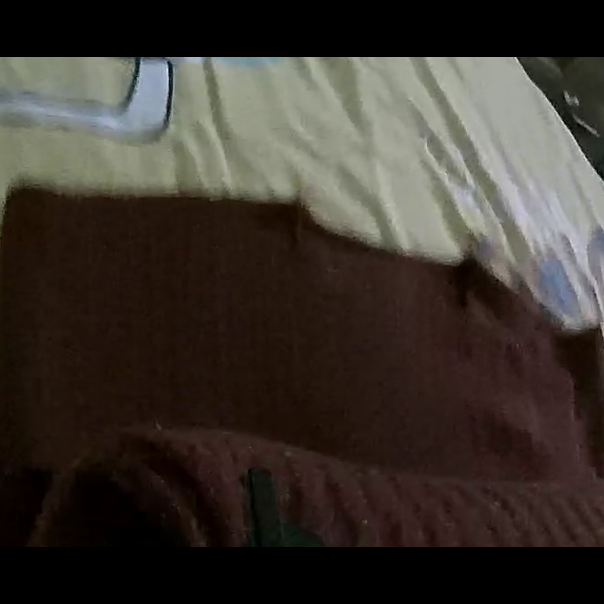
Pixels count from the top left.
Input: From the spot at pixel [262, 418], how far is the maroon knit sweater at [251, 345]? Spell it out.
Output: Forty-five millimetres.
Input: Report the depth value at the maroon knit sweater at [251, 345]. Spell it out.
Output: Three hundred twenty-two millimetres.
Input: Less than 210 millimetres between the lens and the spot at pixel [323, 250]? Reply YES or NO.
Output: NO.
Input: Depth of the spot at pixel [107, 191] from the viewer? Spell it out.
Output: Three hundred twenty-eight millimetres.
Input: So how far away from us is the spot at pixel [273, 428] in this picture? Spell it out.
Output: Three hundred one millimetres.
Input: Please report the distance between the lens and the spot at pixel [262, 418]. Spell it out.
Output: Three hundred one millimetres.
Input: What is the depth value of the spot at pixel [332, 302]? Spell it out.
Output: Three hundred seventy-five millimetres.
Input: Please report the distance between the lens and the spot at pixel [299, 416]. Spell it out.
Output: Three hundred fourteen millimetres.
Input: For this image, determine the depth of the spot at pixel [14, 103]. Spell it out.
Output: Three hundred fifty-two millimetres.
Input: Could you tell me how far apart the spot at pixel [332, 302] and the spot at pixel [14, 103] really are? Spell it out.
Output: Two hundred seventy-one millimetres.
